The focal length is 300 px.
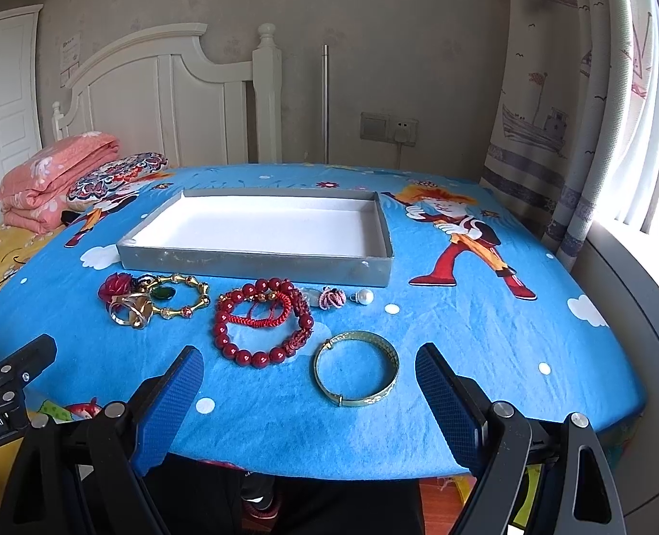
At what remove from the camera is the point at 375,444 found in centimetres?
15.0

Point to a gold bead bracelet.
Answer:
(185, 298)

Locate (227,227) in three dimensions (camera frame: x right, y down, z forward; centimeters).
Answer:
(-13.0, -5.2, 36.0)

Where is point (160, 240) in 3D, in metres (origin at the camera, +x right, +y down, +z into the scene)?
(-0.214, -0.035, 0.333)

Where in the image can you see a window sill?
(619, 242)

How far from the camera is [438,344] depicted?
0.216 meters

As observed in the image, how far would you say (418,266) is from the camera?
0.307 m

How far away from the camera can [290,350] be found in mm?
197

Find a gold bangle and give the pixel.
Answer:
(356, 375)

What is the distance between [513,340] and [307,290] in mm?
188

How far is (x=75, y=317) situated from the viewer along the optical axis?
211 mm

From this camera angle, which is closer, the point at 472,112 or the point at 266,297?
the point at 266,297

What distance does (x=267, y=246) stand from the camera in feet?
1.059

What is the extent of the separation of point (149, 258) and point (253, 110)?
794 mm

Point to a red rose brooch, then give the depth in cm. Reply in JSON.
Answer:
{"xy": [115, 285], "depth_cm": 22.2}

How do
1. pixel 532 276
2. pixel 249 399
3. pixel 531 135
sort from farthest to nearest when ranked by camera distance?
pixel 531 135 → pixel 532 276 → pixel 249 399

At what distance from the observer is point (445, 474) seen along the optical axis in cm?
13.4

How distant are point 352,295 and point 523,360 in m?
0.161

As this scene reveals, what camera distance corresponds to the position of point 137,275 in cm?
27.3

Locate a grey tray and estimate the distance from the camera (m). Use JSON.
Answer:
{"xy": [256, 264], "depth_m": 0.263}

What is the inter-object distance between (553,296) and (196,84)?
1149mm

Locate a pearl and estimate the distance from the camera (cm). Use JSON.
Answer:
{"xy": [365, 296], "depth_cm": 24.9}
